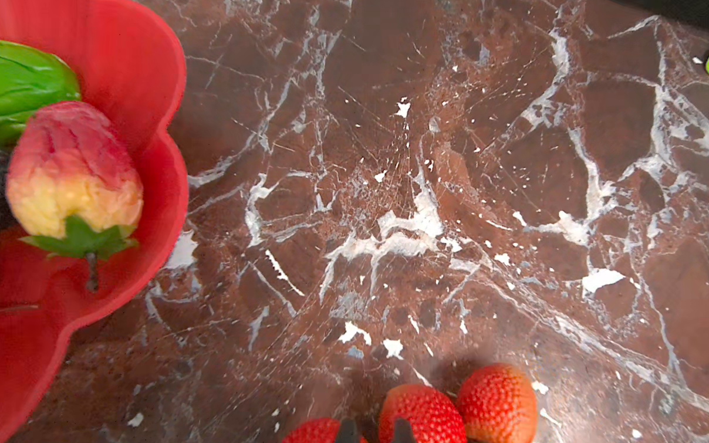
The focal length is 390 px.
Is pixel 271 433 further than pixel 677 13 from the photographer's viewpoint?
Yes

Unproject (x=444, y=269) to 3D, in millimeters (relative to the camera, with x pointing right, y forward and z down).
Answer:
(53, 228, 26)

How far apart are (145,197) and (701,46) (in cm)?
41.1

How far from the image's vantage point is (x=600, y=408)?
207 mm

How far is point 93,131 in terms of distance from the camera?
0.19 metres

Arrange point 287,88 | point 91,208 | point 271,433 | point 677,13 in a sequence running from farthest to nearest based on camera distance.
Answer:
1. point 287,88
2. point 271,433
3. point 91,208
4. point 677,13

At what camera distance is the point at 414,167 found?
249 millimetres

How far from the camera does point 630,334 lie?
0.22 m

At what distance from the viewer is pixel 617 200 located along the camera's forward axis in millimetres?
249

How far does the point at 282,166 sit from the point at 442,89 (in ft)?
0.40

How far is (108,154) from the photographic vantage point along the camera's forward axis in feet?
0.60

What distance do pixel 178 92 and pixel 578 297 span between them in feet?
0.80

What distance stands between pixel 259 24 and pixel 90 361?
8.49 inches

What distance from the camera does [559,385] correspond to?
210mm

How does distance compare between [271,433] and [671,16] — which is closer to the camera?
[671,16]

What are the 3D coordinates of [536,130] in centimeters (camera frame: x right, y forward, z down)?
(12.5, 26.3, -5.8)

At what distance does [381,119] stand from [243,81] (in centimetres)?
9.3

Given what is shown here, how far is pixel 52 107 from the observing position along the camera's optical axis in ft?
0.65

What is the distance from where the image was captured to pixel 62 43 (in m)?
0.24

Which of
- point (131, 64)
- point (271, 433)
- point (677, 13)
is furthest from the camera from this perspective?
point (131, 64)

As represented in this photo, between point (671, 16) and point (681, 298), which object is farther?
point (681, 298)

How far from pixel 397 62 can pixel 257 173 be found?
0.401ft

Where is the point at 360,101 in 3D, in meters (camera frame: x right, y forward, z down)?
(0.005, 0.262, -0.075)
